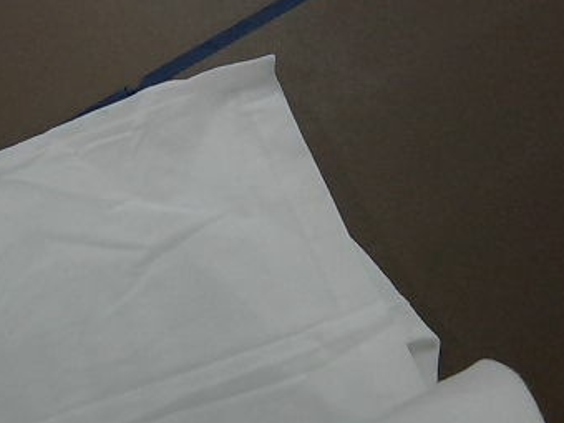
- What's the depth to the spot at (x=364, y=244)?
- about 404 mm
- What's the depth to the spot at (x=415, y=82)?
- about 437 mm
- What's the depth to the spot at (x=274, y=299)?
- about 393 mm
- What's the depth to the spot at (x=473, y=83)?
- about 433 mm
- What's the depth to the spot at (x=510, y=175)?
- about 412 mm
- What's the depth to the spot at (x=447, y=105)?
- about 430 mm
- Where along the depth axis is the spot at (x=299, y=274), counting from the camera?
- about 397 mm
